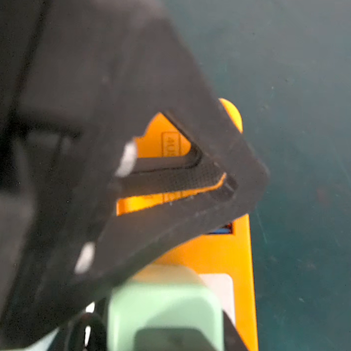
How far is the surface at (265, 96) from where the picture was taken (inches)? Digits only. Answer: 6.7
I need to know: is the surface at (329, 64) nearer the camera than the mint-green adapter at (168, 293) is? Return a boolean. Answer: False
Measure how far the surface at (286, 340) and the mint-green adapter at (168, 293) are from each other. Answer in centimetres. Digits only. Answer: 10.6
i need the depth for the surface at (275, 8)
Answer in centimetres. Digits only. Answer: 17.5
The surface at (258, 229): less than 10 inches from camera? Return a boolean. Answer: True
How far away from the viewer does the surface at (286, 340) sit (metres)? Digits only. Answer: 0.161
